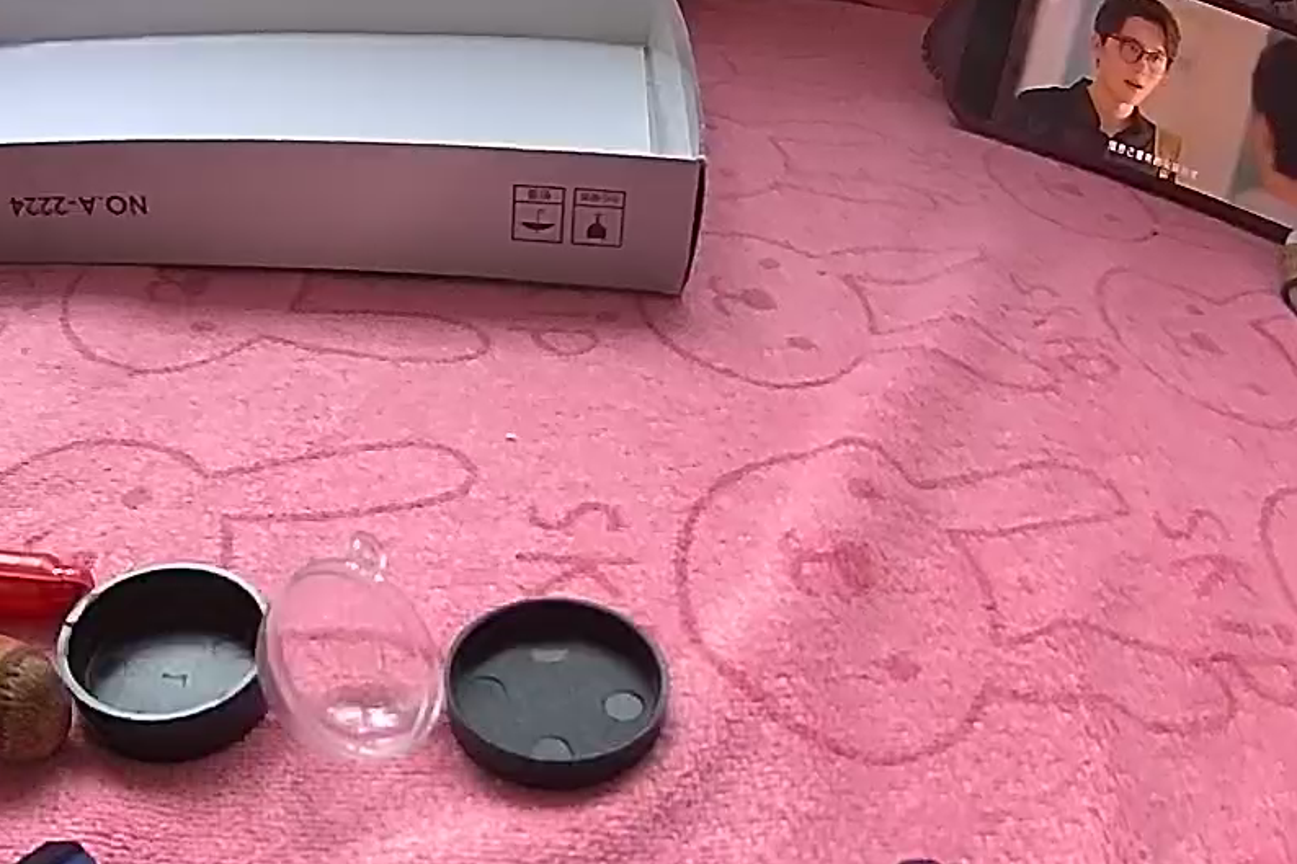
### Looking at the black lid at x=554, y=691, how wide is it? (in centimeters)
3.4

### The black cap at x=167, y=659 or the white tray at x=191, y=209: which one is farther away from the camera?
white tray

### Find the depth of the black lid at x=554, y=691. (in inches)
7.3

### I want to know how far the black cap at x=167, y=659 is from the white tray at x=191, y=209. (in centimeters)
14.0

